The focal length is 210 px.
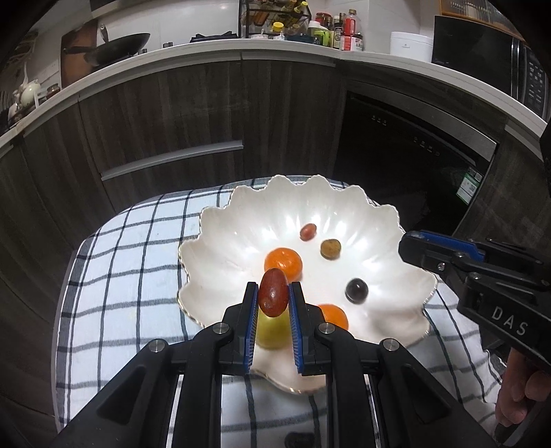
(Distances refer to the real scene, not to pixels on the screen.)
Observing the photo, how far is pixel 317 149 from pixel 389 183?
37.6 centimetres

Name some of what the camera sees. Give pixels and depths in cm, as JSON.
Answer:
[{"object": "white scalloped bowl", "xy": [220, 255], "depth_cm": 25.9}, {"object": "red grape", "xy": [273, 297], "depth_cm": 11.3}, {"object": "dark grape", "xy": [356, 291], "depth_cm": 22.3}, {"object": "checked cloth", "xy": [138, 262], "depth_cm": 26.9}]

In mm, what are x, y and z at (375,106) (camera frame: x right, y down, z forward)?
(340, -423, 544)

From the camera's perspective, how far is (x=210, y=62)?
19.26 inches

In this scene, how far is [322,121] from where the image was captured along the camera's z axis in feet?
2.522

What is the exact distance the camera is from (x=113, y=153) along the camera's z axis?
57.3 cm

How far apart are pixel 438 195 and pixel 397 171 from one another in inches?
6.63

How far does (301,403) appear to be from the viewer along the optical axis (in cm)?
15.8

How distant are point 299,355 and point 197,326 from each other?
18.1 cm

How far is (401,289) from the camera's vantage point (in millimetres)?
214

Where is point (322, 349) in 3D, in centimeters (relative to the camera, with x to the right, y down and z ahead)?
(1.9, 4.4, 7.1)

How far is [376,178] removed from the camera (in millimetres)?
660

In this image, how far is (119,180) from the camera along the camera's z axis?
650mm

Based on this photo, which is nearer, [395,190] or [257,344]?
[257,344]

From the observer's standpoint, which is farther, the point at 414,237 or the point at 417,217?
the point at 417,217

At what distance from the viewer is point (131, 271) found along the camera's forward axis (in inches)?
10.10

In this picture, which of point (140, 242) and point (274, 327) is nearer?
point (274, 327)

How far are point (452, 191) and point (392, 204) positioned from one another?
0.821ft
